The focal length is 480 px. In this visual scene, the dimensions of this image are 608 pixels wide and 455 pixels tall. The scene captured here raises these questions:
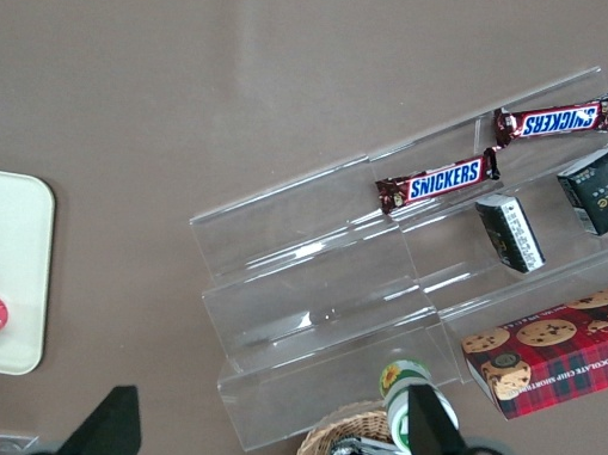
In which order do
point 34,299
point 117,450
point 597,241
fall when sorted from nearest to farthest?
point 117,450, point 597,241, point 34,299

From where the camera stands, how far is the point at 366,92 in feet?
1.822

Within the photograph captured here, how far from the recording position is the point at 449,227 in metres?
0.573

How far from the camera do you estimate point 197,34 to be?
55.0 centimetres

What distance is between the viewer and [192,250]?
58.2 centimetres

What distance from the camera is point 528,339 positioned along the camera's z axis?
16.71 inches

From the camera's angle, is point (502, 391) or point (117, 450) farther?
point (502, 391)

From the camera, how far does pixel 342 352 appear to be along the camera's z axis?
0.504m

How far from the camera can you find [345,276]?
0.510m

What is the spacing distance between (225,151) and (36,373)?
0.369 meters

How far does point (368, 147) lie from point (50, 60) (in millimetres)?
383

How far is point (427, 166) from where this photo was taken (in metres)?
0.561

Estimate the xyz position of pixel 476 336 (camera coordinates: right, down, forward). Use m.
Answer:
(0.177, 0.112, 0.487)

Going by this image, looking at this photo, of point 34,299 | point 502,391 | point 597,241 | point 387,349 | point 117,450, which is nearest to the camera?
point 117,450

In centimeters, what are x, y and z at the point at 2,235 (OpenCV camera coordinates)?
(-36.5, 1.0, 58.3)

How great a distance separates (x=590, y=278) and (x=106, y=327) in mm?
563

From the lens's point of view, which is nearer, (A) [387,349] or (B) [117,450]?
(B) [117,450]

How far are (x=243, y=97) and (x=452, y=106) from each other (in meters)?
0.246

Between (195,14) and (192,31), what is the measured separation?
19 mm

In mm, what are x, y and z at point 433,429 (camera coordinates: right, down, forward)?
(31, 49, 114)

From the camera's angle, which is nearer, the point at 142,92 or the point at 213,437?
the point at 142,92

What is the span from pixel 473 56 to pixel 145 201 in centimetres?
42.3

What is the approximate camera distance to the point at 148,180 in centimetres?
57.1
